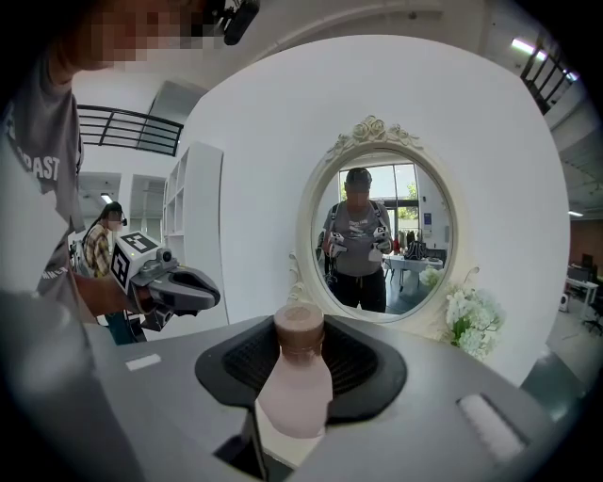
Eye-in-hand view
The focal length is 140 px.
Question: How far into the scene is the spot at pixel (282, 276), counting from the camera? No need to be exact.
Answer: about 63cm

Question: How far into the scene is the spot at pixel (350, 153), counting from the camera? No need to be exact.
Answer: about 42cm

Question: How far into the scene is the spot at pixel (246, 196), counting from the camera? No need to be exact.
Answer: about 76cm

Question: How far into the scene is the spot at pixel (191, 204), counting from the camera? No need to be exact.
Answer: about 78cm

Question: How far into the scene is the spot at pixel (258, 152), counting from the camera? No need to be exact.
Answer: about 69cm

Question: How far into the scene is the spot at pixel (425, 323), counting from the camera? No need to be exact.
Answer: about 31cm

